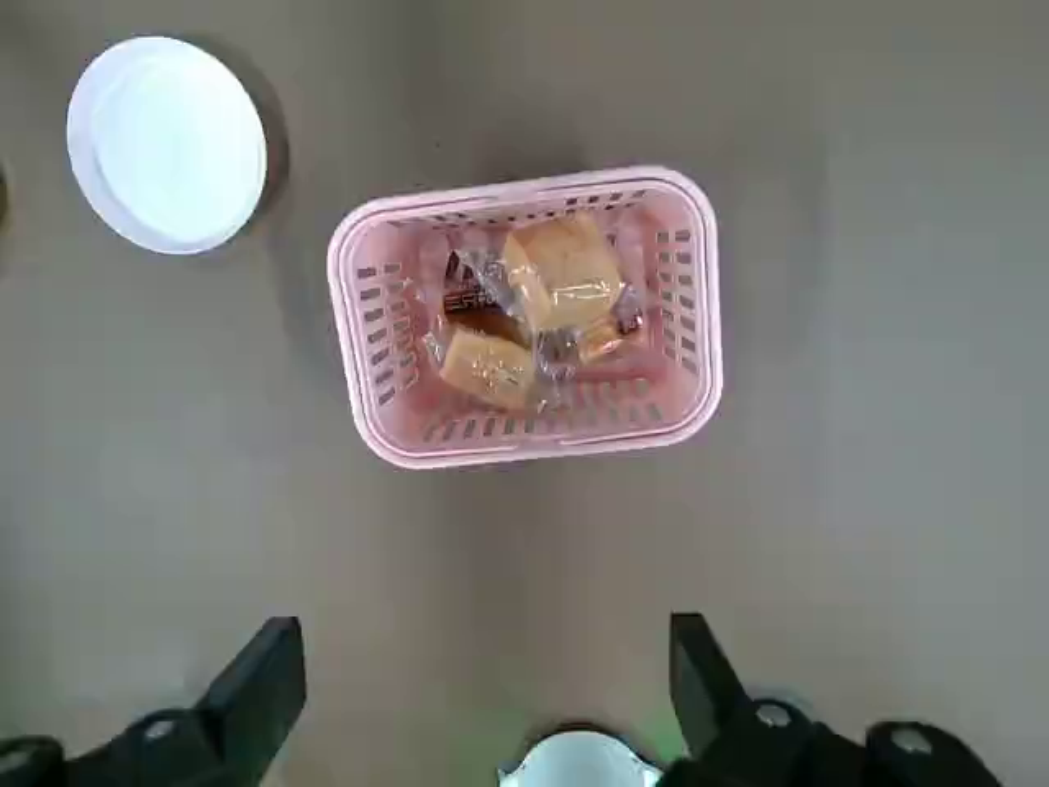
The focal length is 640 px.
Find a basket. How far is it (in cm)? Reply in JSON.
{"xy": [525, 446], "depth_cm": 47.8}
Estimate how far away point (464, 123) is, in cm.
56.9
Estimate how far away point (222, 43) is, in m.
0.56
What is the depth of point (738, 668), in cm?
68.2
